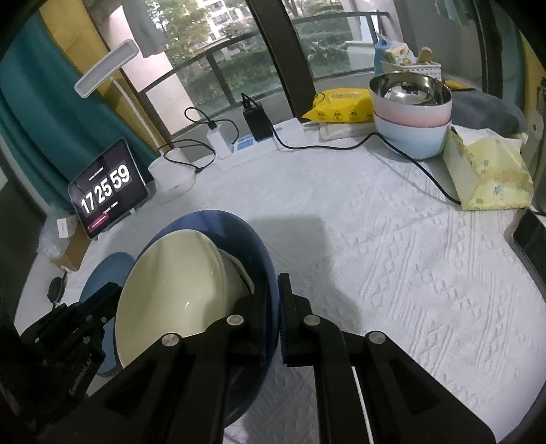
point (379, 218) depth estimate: 0.7 feet.
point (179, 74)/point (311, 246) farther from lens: Point (179, 74).
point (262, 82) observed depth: 5.3 feet.
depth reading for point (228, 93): 5.4 feet.
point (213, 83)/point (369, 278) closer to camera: Point (369, 278).
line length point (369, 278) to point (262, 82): 6.5 feet.
